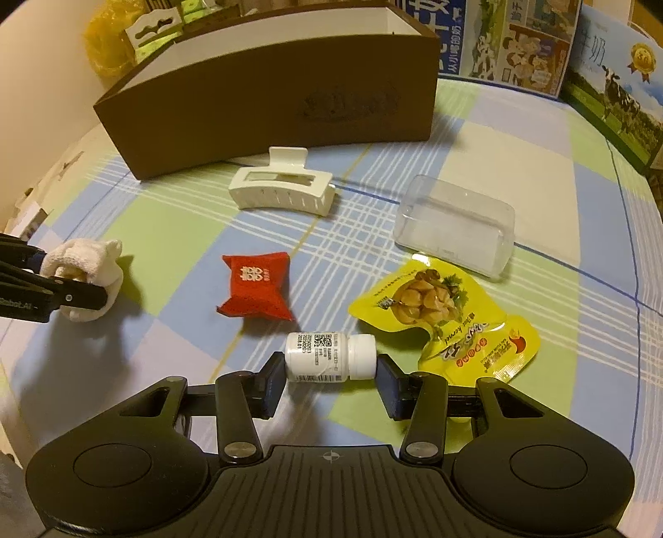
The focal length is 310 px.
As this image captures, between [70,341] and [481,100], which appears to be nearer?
[70,341]

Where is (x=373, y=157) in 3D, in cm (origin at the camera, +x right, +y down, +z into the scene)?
(4.1, -12.4, 27.7)

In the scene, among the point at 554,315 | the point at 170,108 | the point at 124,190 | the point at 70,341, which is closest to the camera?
the point at 554,315

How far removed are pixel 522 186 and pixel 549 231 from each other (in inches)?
2.24

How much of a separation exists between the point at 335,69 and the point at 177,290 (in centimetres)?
22.3

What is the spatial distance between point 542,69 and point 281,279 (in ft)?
1.634

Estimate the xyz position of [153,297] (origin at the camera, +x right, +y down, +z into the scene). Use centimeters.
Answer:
(-14.1, 0.9, 21.8)

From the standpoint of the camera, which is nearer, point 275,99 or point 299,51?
point 299,51

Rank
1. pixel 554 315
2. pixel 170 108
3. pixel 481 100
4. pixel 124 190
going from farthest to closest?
pixel 481 100 > pixel 124 190 > pixel 170 108 > pixel 554 315

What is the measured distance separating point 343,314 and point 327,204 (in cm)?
9.2

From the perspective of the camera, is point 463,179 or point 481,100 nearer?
point 463,179

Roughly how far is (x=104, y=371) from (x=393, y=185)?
284 millimetres

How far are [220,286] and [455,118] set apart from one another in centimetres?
31.5

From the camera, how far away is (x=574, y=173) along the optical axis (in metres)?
0.252

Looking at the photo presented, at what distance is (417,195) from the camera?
246mm

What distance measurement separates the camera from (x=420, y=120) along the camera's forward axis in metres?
0.262

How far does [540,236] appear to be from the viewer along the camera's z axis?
0.215 m

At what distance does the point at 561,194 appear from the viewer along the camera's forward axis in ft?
0.777

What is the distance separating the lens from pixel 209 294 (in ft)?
0.705

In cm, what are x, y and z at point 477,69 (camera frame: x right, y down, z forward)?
(21.9, -32.6, 34.2)

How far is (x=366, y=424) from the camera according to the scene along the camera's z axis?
16.0cm

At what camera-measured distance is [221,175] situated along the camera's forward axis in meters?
0.290

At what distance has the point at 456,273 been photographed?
0.195m
